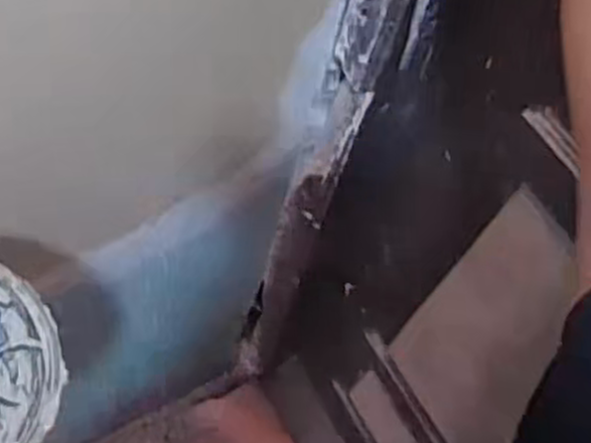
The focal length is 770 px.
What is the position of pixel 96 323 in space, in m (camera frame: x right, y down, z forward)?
(-0.237, 0.121, 0.904)

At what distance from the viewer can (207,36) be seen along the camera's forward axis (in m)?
0.644

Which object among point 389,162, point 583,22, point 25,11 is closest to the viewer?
point 583,22

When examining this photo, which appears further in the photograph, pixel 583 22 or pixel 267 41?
pixel 267 41

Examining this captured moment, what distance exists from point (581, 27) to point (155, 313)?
0.788 m

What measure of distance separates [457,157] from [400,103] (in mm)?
77

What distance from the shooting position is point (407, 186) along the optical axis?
861mm

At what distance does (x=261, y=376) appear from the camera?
1.487m

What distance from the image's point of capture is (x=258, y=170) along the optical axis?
0.852 meters

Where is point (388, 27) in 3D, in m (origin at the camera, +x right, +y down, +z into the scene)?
(0.072, -0.154, 0.618)

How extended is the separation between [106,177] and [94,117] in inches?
2.28

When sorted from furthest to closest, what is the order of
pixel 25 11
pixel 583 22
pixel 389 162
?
pixel 389 162
pixel 25 11
pixel 583 22

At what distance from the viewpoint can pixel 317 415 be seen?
145.9 centimetres

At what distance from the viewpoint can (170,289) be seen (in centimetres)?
99.7

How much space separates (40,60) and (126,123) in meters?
0.092

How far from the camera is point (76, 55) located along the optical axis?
0.642m

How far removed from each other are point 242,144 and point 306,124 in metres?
0.085

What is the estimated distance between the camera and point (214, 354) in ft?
4.839

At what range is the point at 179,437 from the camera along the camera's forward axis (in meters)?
1.497

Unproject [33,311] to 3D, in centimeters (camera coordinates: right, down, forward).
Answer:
(-17.2, 5.9, 49.6)

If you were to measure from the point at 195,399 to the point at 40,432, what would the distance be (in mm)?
1047

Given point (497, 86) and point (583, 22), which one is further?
point (497, 86)
